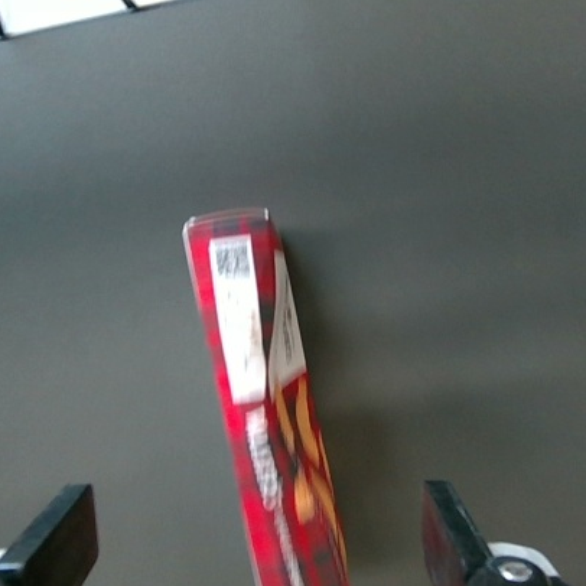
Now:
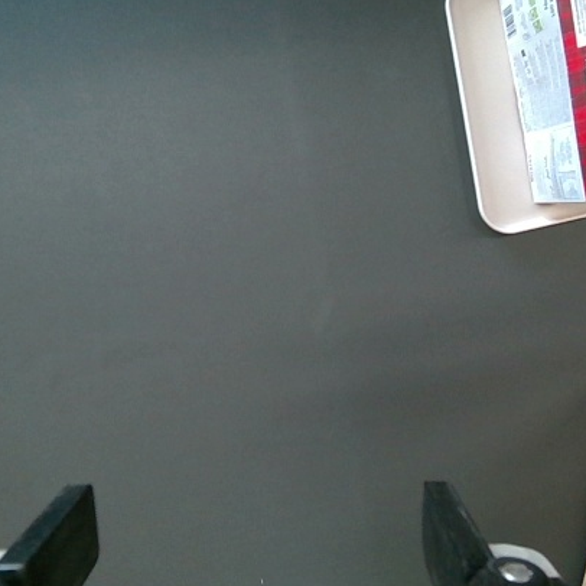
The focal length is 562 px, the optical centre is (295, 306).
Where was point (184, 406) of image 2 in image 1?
out of view
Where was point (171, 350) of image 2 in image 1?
out of view
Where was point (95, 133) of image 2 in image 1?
[70, 440]
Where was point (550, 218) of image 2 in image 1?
out of view
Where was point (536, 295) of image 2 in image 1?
out of view
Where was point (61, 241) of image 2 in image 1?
out of view
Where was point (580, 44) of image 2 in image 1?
out of view
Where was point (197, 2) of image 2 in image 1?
hidden
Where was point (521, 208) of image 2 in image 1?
out of view
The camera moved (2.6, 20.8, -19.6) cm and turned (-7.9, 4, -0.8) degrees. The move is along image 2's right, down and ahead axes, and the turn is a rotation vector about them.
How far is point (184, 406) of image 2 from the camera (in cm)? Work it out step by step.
Match in image 1: out of view, so can't triangulate
Depth ~ 60.3 cm
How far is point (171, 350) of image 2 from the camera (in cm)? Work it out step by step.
Match in image 1: out of view, so can't triangulate
Depth ~ 59.4 cm
